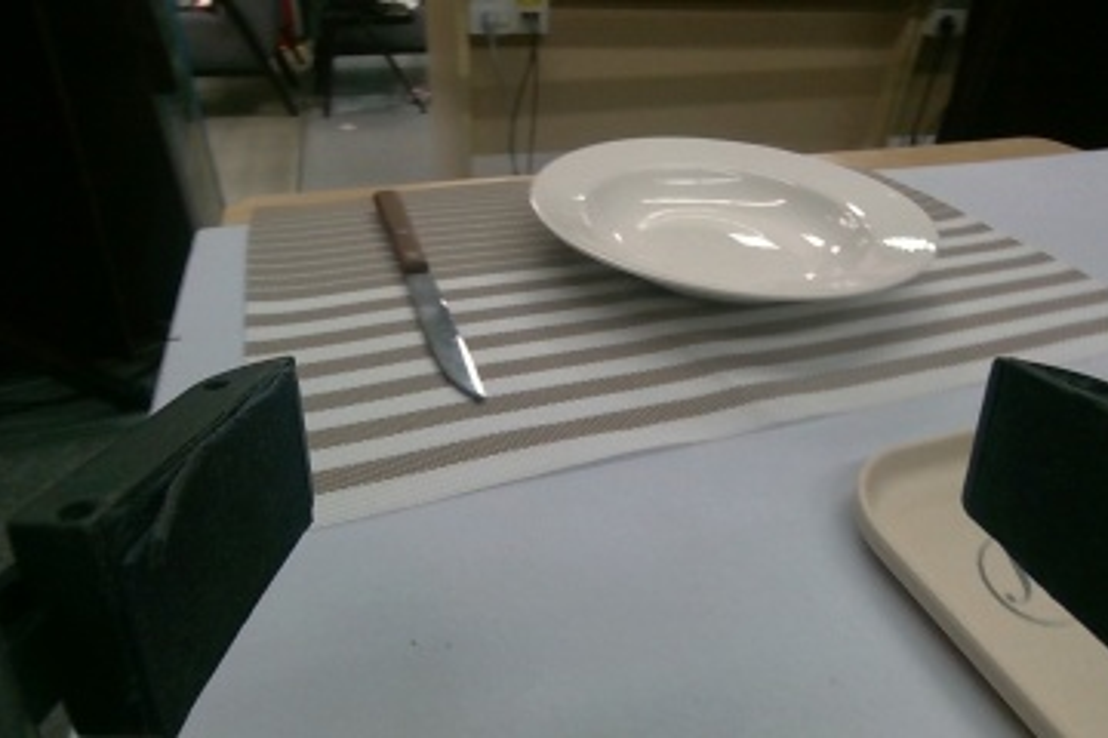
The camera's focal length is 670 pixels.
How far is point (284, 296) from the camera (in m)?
0.323
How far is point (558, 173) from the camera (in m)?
0.385
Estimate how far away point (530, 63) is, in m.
1.496
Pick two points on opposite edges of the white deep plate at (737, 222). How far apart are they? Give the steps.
Real span ≈ 20.3 cm
Edges: (530, 192), (933, 250)
Span in the image = sqrt((933 - 530)^2 + (250 - 192)^2) = 407 px
